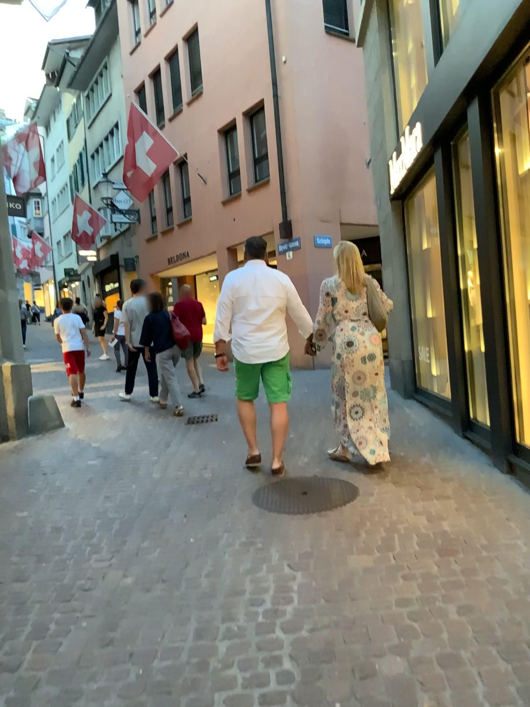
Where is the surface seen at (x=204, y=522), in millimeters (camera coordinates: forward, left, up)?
(3586, 362, -1072)

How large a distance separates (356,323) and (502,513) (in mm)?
1655

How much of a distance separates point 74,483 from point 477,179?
3.67 meters

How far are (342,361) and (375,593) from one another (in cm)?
205

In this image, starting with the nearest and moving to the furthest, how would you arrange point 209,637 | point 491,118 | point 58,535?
point 209,637
point 58,535
point 491,118

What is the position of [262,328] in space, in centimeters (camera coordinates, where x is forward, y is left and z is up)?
(428, 1, 12)

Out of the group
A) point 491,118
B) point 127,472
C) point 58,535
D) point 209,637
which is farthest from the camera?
point 127,472

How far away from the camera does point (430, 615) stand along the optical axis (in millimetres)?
2305

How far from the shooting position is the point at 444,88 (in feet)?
13.4

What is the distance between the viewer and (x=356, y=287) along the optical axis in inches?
171

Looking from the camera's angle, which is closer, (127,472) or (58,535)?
(58,535)

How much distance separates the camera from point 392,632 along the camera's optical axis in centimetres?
222

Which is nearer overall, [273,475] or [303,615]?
[303,615]

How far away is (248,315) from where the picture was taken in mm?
4273

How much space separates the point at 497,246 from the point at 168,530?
2.76 metres

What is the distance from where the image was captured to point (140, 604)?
2.65m

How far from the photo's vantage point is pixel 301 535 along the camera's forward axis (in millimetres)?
3232

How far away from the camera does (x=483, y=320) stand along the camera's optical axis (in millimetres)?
3955

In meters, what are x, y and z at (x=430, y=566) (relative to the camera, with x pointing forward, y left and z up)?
(2.71, -0.77, -1.01)

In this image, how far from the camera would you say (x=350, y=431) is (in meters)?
4.35

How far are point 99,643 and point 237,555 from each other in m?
0.88

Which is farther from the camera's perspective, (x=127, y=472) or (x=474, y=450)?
(x=127, y=472)

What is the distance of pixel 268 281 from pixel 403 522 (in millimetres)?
1923
